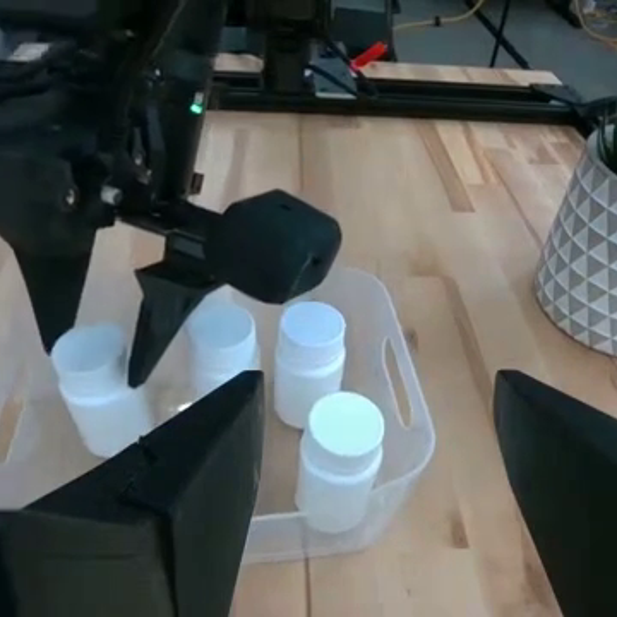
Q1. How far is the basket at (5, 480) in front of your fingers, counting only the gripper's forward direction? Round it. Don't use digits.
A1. six inches

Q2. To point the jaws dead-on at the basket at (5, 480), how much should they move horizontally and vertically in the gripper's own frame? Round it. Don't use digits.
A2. eight inches left, five inches down

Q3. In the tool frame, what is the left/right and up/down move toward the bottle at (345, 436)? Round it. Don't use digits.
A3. zero inches left, three inches down

